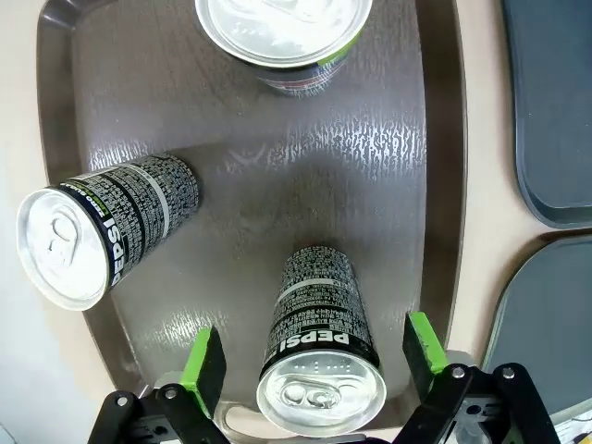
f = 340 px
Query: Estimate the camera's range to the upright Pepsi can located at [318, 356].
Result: Approximately 11.6 centimeters
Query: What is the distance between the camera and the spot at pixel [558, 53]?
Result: Approximately 17.1 centimeters
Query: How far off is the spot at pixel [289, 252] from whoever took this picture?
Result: Approximately 23.0 centimeters
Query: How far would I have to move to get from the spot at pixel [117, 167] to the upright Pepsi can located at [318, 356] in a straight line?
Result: Approximately 12.5 centimeters
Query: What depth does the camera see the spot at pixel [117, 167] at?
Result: Approximately 14.6 centimeters
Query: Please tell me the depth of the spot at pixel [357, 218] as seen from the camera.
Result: Approximately 22.0 centimeters
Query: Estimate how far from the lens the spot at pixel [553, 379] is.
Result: Approximately 26.4 centimeters
